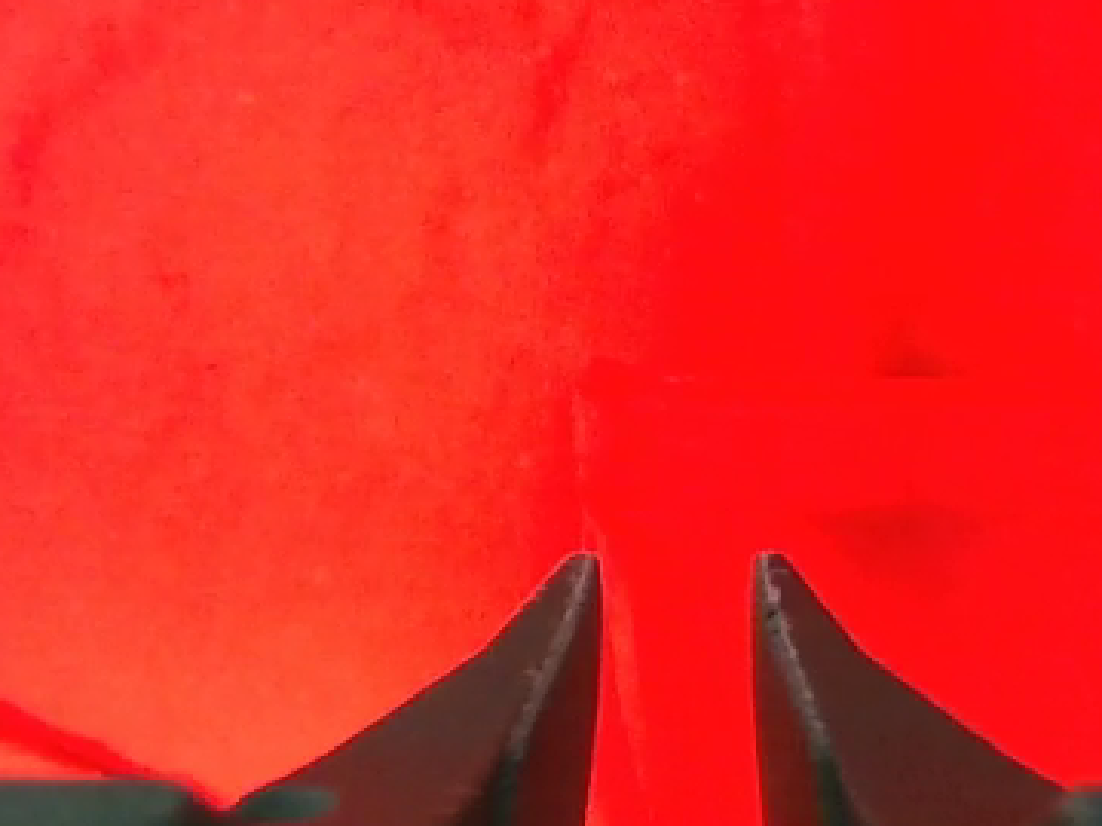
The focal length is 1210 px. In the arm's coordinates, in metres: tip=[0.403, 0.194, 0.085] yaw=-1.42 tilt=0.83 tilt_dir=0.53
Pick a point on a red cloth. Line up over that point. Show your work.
Red cloth: pixel (237, 78)
Going straight down, the gripper lands at: (817, 494)
Gap right in the picture ≈ -0.128 m
Gap up in the picture ≈ 0.079 m
Picture right, in the arm's axes = (cos(yaw), sin(yaw)) = (cos(-1.42), sin(-1.42)) = (0.150, -0.989)
Picture up, in the arm's axes = (-sin(yaw), cos(yaw)) = (0.989, 0.150)
Move = gap right · picture right + gap up · picture up = -0.128 · (0.150, -0.989) + 0.079 · (0.989, 0.150) = (0.059, 0.138) m
Goal = tip + move = (0.403, 0.194) + (0.059, 0.138) = (0.462, 0.332) m
Distance to move = √(0.059² + 0.138²) = 0.150 m
Lined up already (within 0.02 m)? 0.150 ≥ 0.02, so no
